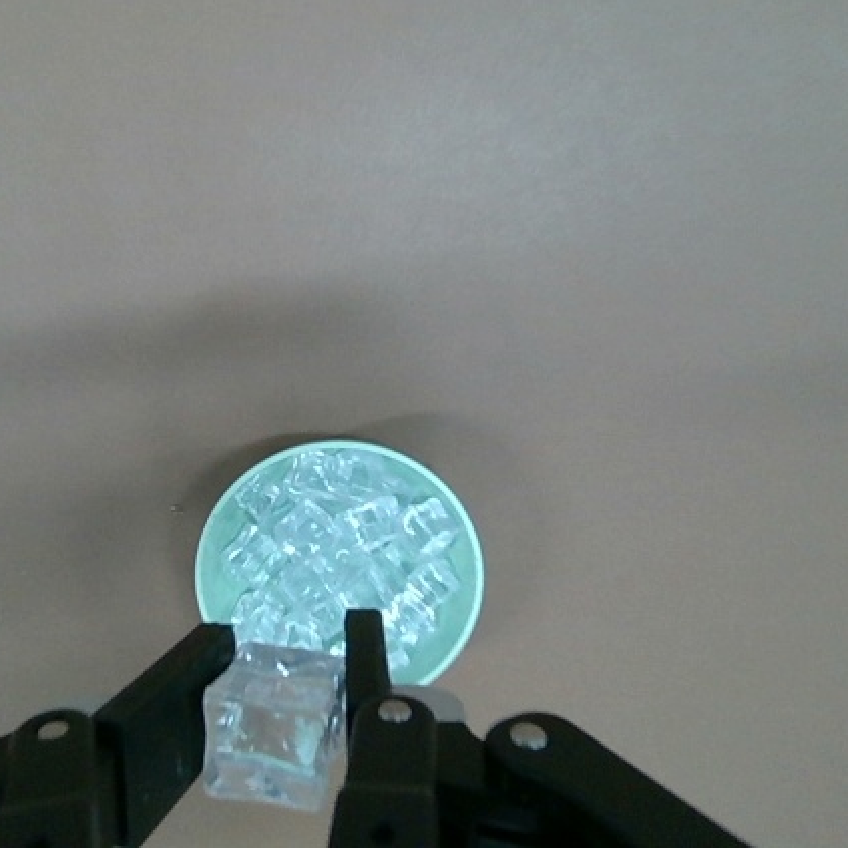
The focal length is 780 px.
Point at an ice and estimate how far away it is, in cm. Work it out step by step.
Location: (272, 708)
Edges: (259, 801), (282, 648)
Span in the image = √((282 - 259)² + (801 - 648)²) = 155 px
Actual span ≈ 2.8 cm
Distance from the camera = focal length · actual span / span in the image = 780 · 2.8 / 155 = 14.1 cm
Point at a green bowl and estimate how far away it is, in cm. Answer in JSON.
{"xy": [218, 587], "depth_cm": 37.5}
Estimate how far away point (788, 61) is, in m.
0.361
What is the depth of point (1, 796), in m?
0.101
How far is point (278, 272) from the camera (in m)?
0.383
